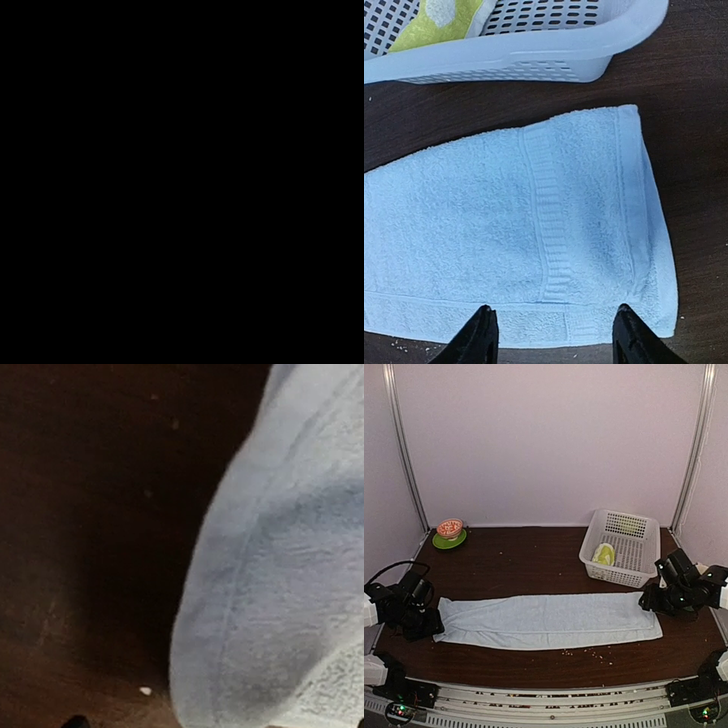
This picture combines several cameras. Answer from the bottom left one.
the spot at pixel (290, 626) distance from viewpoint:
4.4 inches
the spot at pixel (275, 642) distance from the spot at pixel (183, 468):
2.1 inches
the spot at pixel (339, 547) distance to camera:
4.3 inches
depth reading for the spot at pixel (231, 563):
4.3 inches
